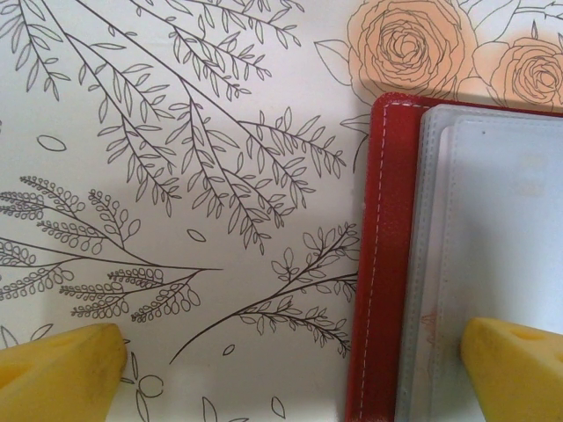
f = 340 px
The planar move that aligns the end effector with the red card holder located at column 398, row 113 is three centimetres to the right and six centimetres up.
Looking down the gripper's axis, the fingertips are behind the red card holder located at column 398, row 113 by three centimetres.
